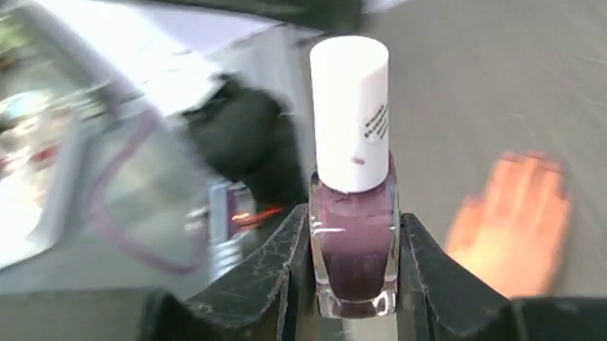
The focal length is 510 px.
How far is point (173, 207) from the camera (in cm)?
60.5
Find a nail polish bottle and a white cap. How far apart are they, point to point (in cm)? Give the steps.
Nail polish bottle: pixel (351, 199), depth ~ 11.2 cm
White cap: pixel (349, 65), depth ~ 9.6 cm
Gap across the image ~ 2.7 cm
Depth gap = 11.2 - 9.6 = 1.6 cm
Total distance = sqrt(gap across the image**2 + depth gap**2) = sqrt(2.7**2 + 1.6**2) = 3.1 cm
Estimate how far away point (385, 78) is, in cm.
10.0
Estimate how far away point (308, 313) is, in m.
0.106
